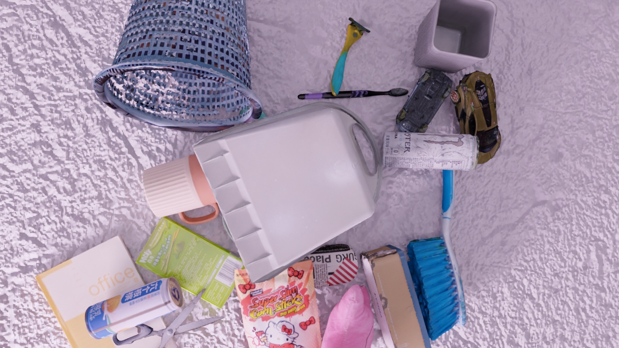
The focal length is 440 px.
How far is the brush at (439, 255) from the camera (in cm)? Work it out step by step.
Edges: (443, 170), (457, 323)
Physical size parallel to the image plane: about 25.6 cm
Size in pixels = sqrt((457 - 443)^2 + (323 - 170)^2) = 154 px
Depth = focal length * physical size / size in pixels = 440 * 25.6 / 154 = 73.1 cm
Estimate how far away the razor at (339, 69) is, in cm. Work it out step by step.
Edges: (356, 21), (334, 96)
Physical size parallel to the image plane: about 12.9 cm
Size in pixels = sqrt((356 - 334)^2 + (96 - 21)^2) = 78 px
Depth = focal length * physical size / size in pixels = 440 * 12.9 / 78 = 72.8 cm
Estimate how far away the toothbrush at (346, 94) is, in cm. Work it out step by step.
Edges: (297, 95), (408, 91)
Physical size parallel to the image plane: about 18.7 cm
Size in pixels = sqrt((408 - 297)^2 + (95 - 91)^2) = 111 px
Depth = focal length * physical size / size in pixels = 440 * 18.7 / 111 = 74.1 cm
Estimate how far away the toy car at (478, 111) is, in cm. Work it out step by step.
Edges: (467, 74), (492, 157)
Physical size parallel to the image plane: about 14.5 cm
Size in pixels = sqrt((492 - 467)^2 + (157 - 74)^2) = 87 px
Depth = focal length * physical size / size in pixels = 440 * 14.5 / 87 = 73.3 cm
